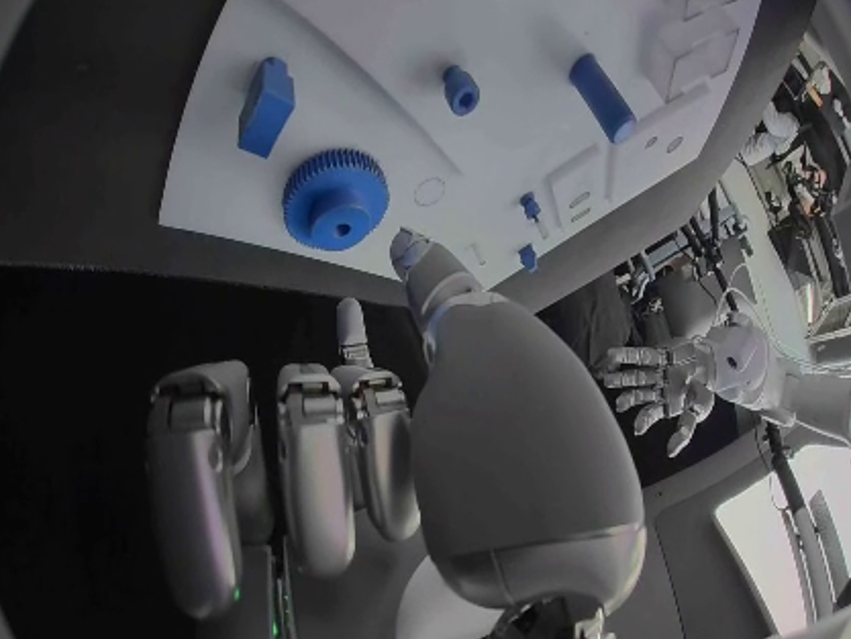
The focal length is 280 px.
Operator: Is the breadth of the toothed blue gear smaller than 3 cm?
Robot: No
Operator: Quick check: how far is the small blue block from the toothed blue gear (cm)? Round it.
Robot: 6
